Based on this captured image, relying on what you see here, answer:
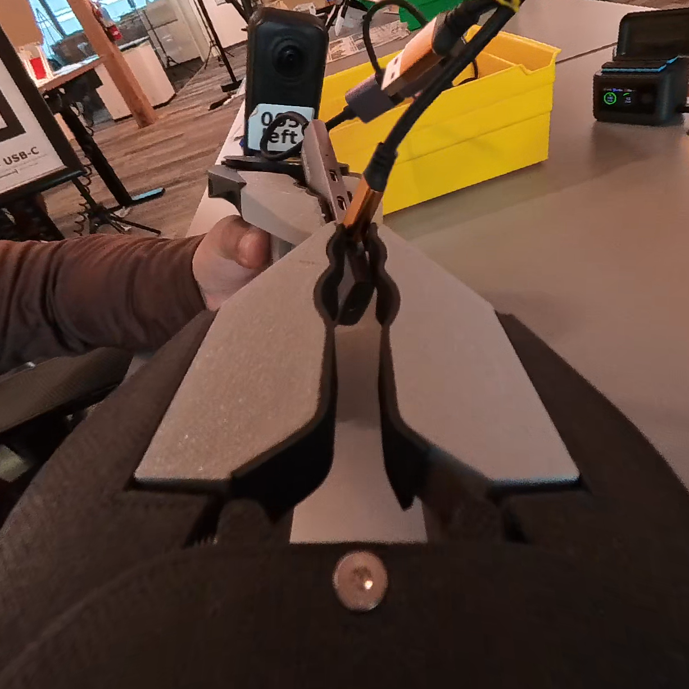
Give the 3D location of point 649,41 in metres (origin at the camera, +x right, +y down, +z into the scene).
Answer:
(0.304, -0.301, 0.394)

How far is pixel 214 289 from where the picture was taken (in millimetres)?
289

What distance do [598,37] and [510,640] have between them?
2.782ft

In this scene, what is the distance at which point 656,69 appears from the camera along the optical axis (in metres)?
0.370

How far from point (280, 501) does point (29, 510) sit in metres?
0.033

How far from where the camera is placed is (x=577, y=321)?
11.06 inches

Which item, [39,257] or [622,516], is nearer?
[622,516]

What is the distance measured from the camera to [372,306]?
0.347 metres

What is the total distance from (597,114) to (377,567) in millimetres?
535

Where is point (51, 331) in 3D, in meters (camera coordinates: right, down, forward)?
(-0.260, -0.017, 0.417)

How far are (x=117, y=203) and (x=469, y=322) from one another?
140.44 inches

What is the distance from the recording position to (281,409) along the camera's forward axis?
0.077m

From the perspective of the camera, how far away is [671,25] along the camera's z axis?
374mm

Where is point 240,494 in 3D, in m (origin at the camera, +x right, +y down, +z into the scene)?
(-0.014, 0.020, 0.068)

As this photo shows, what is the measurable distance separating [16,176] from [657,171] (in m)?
0.869

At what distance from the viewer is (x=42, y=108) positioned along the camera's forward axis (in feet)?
2.252

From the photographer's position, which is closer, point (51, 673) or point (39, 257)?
point (51, 673)

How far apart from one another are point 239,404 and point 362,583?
0.033 m

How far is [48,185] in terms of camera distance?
0.718m

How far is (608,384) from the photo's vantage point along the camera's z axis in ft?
0.811
